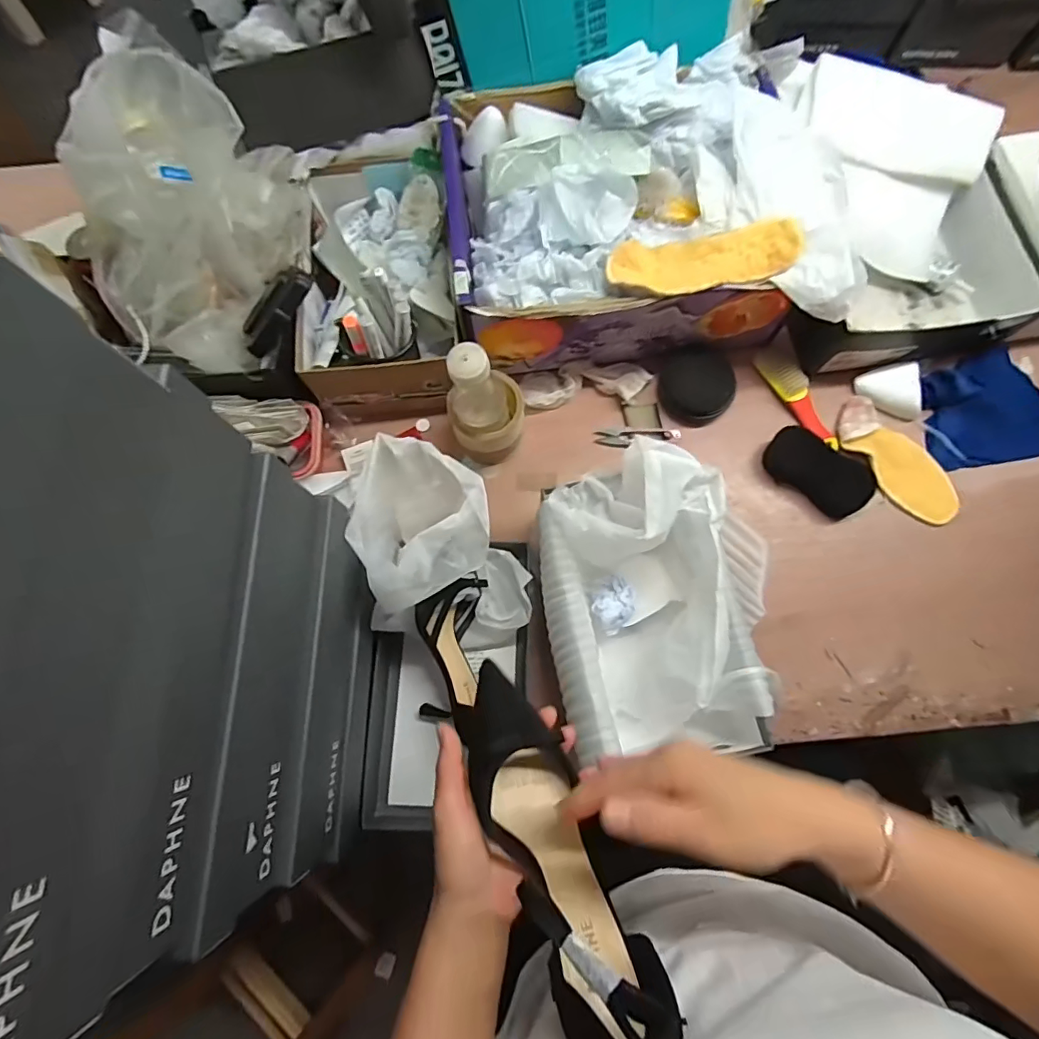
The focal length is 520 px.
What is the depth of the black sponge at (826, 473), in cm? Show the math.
Opposite edges: (771, 439), (869, 502)
Real span ≈ 14.3 cm
Span in pixels = sqrt((869 - 771)^2 + (502 - 439)^2) = 117 px
Distance from the camera = focal length * real span / span in pixels = 520 * 14.3 / 117 = 63.6 cm
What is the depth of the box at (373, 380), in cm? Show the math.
Opposite edges: (377, 164), (377, 423)
Real span ≈ 32.3 cm
Span in pixels = 423 - 164 = 259 px
Distance from the camera = focal length * real span / span in pixels = 520 * 32.3 / 259 = 64.8 cm
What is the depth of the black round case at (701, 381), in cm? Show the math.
Opposite edges: (697, 345), (697, 427)
Real span ≈ 10.5 cm
Span in pixels = 427 - 345 = 82 px
Distance from the camera = focal length * real span / span in pixels = 520 * 10.5 / 82 = 66.6 cm
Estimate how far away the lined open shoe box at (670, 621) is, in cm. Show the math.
Opposite edges: (638, 437), (638, 753)
Real span ≈ 31.9 cm
Span in pixels = 753 - 437 = 316 px
Distance from the camera = focal length * real span / span in pixels = 520 * 31.9 / 316 = 52.5 cm
